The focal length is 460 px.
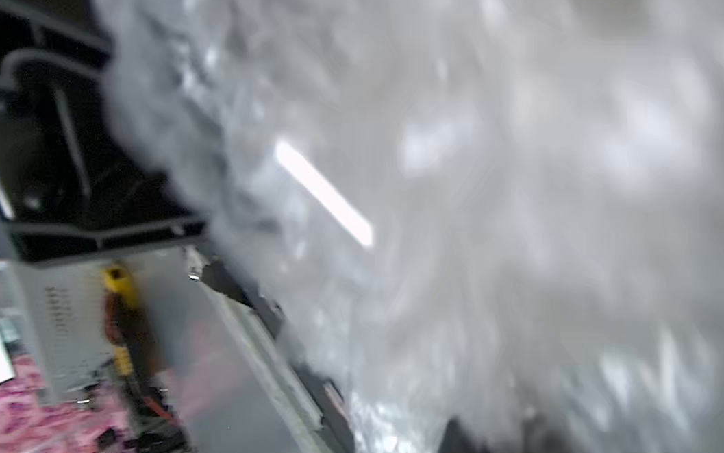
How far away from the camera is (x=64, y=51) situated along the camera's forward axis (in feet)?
0.258

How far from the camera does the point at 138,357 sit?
2.325 ft

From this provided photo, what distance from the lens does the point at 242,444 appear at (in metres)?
0.423

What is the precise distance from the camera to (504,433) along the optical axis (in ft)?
0.267

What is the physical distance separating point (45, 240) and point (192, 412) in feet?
1.870

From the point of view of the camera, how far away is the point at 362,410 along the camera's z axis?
106 mm

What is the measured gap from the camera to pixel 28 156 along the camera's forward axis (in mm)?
92

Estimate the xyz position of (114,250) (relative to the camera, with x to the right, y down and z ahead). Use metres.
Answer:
(-0.047, 0.004, 0.105)

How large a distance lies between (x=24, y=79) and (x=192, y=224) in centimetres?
3.3

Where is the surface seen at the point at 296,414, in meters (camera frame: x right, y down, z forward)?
(-0.030, 0.089, 0.261)

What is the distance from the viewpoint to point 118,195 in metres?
0.101

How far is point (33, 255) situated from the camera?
4.17 inches

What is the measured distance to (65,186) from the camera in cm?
9.9

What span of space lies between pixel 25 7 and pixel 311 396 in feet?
0.639

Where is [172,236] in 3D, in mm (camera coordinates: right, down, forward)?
(-36, 1, 104)
